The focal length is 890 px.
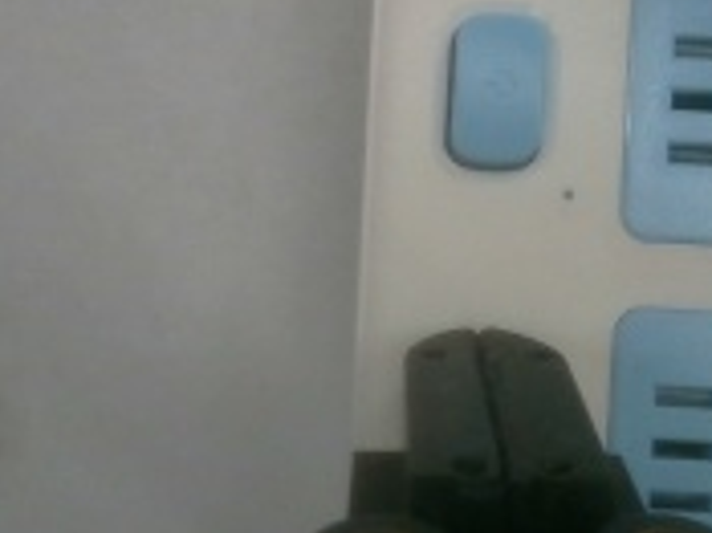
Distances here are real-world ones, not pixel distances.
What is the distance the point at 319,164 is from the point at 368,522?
7.6 centimetres

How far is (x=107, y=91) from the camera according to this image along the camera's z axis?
0.142 metres

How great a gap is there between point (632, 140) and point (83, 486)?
9.7 cm

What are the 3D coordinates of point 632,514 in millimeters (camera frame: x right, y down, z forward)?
(24, 21, 73)

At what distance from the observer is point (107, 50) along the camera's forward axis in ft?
0.467

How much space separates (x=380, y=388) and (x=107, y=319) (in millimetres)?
58

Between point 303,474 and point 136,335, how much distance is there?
3.4cm

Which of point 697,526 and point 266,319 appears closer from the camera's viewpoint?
point 697,526

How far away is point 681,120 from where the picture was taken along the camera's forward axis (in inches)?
4.17

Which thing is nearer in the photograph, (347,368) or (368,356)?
(368,356)

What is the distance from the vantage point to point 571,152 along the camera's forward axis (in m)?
0.107

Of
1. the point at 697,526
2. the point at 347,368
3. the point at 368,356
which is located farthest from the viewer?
the point at 347,368

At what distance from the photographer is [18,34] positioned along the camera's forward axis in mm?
144

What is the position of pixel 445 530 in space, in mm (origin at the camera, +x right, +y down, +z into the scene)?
(7, 22, 72)

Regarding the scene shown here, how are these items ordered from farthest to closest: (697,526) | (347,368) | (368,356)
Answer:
(347,368), (368,356), (697,526)

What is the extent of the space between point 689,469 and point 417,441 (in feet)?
0.146

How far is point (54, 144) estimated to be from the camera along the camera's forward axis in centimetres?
14.3

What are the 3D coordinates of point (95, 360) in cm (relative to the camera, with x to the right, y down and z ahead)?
(-4.1, 1.5, 14.1)

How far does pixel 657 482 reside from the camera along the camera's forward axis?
0.339ft

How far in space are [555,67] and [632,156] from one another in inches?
0.56

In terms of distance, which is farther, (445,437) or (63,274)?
(63,274)

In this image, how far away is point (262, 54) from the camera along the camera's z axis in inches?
5.54

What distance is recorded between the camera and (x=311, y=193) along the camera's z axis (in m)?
0.139
